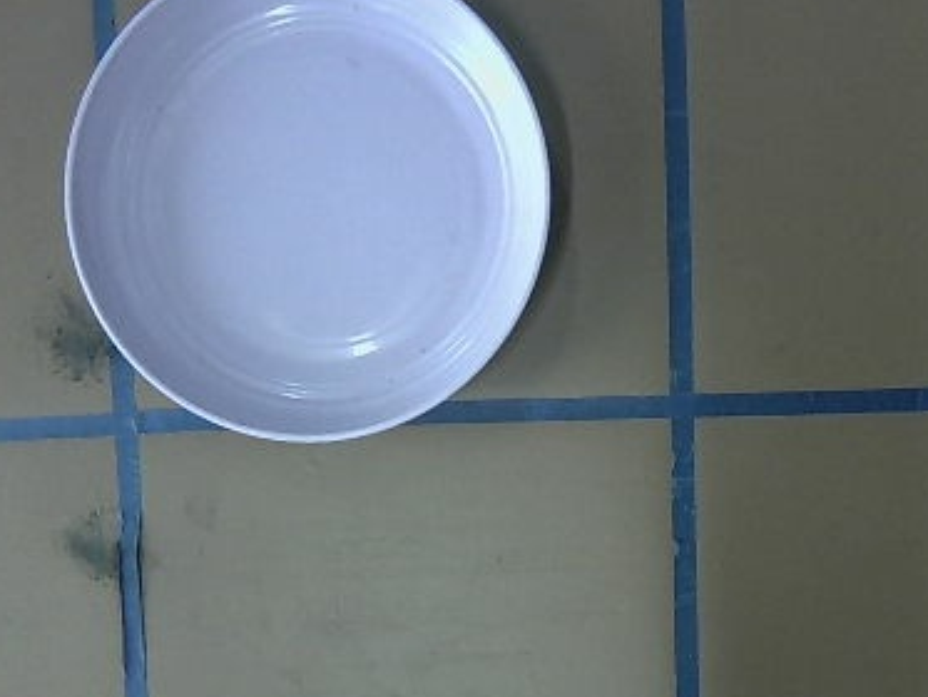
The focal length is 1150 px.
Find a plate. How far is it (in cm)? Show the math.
Pixel: (307, 155)
Edge pixels: (65, 191), (548, 191)
Apparent span = 548 - 65 = 483 px
Physical span ≈ 19.7 cm
Depth = focal length · physical span / apparent span = 1150 · 19.7 / 483 = 46.9 cm
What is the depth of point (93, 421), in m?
0.50
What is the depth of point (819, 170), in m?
0.47
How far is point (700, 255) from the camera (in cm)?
48.0
